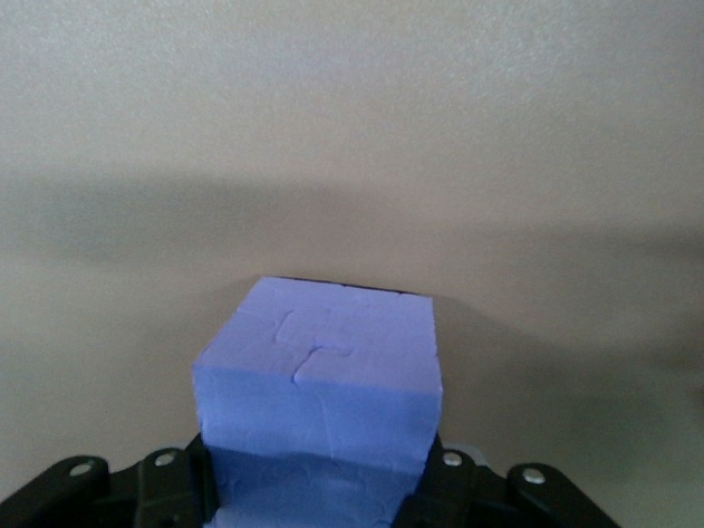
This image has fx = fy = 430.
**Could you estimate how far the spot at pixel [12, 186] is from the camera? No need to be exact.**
6 inches

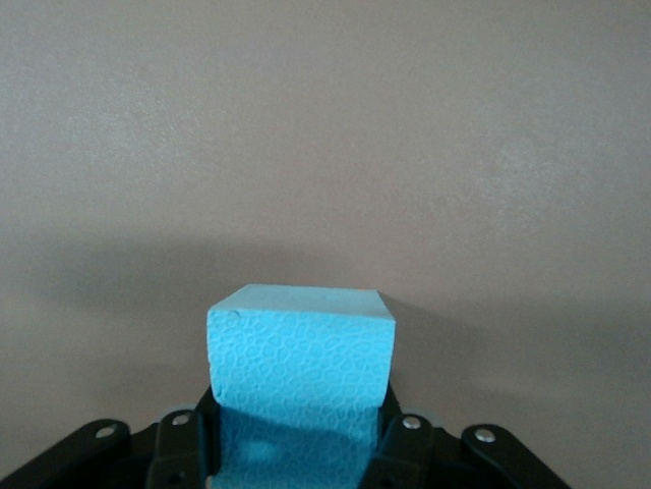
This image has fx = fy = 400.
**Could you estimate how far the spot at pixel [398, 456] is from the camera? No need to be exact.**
4 inches

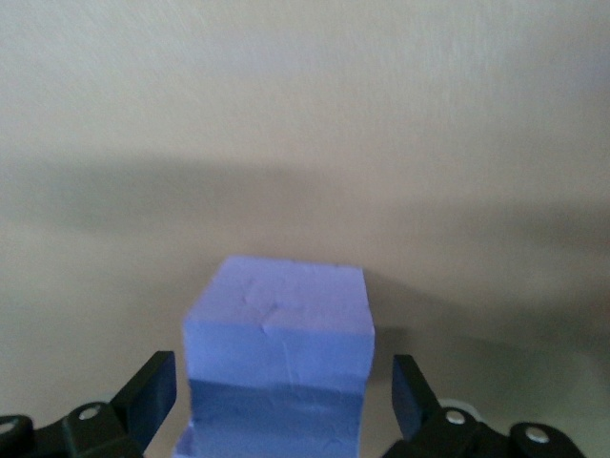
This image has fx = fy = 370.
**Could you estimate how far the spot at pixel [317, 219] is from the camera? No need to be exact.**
6 inches

